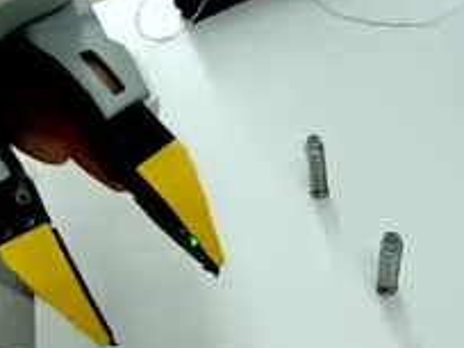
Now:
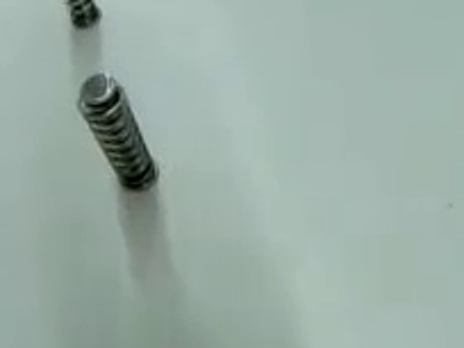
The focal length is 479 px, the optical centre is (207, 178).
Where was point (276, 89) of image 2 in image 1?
[447, 230]
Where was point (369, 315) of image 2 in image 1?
out of view
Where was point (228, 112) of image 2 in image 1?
[424, 246]
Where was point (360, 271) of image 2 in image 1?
out of view
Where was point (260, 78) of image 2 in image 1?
[436, 224]
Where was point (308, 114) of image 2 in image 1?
out of view
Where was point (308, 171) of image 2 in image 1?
out of view
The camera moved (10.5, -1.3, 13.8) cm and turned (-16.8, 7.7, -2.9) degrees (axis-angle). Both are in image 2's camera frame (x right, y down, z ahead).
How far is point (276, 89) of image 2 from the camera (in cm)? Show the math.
In image 1: (447, 230)
Lens distortion: too large to triangulate
Depth by eye ~ 20.7 cm
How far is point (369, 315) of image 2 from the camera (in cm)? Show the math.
In image 1: out of view, so can't triangulate
Depth by eye ~ 15.8 cm
